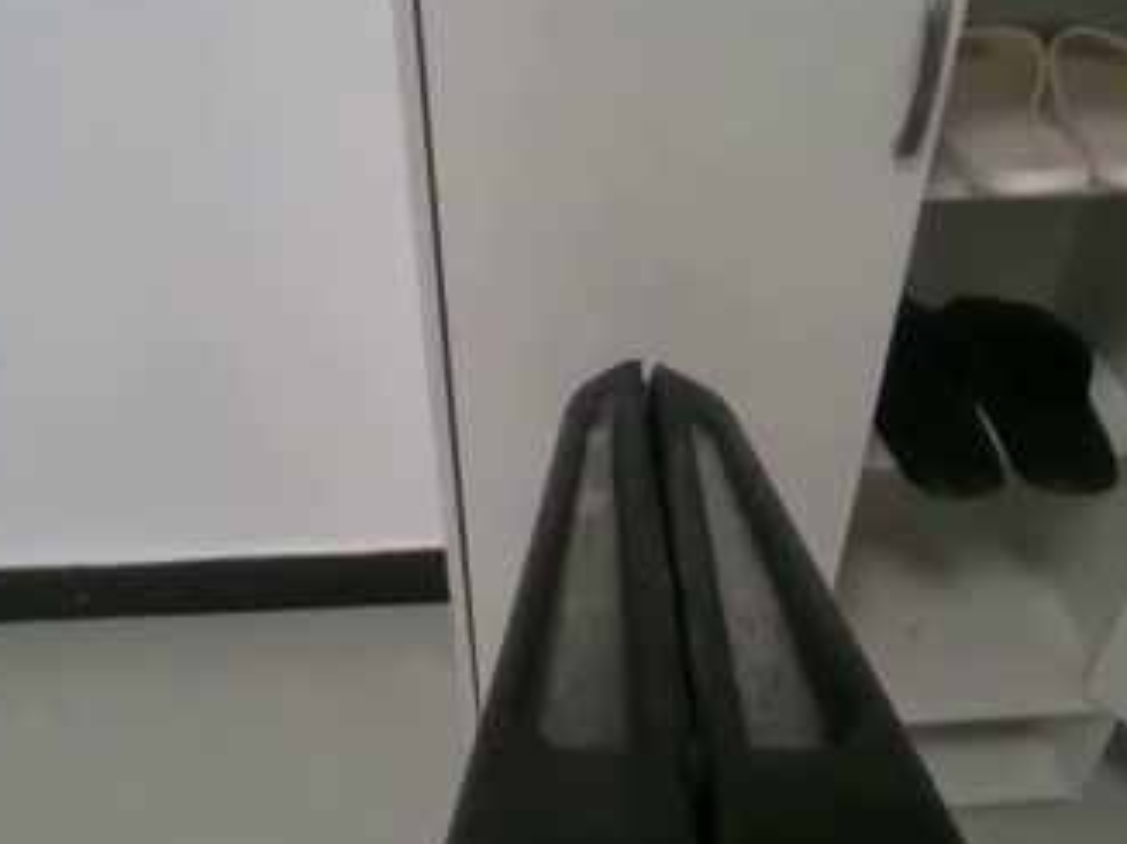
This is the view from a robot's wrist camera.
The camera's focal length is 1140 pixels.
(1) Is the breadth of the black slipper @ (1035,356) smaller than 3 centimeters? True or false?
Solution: False
